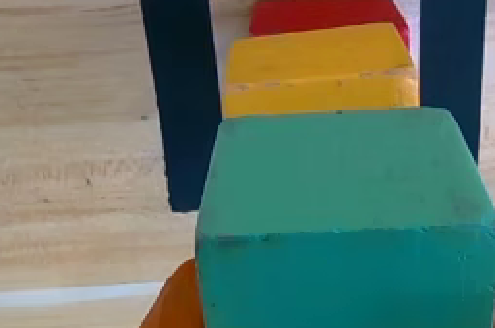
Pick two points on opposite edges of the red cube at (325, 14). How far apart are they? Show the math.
True size ≈ 4.4 cm
Endpoints: (252, 10), (404, 20)
Size in pixels = sqrt((404 - 252)^2 + (20 - 10)^2) = 152 px
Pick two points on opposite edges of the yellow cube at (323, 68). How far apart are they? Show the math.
True size ≈ 3.9 cm
Endpoints: (225, 74), (410, 63)
Size in pixels = sqrt((410 - 225)^2 + (74 - 63)^2) = 185 px
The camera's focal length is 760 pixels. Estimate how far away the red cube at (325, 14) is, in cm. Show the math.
Depth = focal length * true size / size in pixels = 760 * 4.4 / 152 = 22.0 cm
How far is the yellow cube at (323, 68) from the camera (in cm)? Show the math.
Depth = focal length * true size / size in pixels = 760 * 3.9 / 185 = 16.0 cm
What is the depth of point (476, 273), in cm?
10.6
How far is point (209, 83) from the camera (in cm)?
23.5
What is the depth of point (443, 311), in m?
0.11
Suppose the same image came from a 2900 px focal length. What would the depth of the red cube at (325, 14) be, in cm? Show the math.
Depth = focal length * true size / size in pixels = 2900 * 4.4 / 152 = 83.9 cm
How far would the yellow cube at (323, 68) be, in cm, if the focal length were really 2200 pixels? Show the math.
Depth = focal length * true size / size in pixels = 2200 * 3.9 / 185 = 46.4 cm
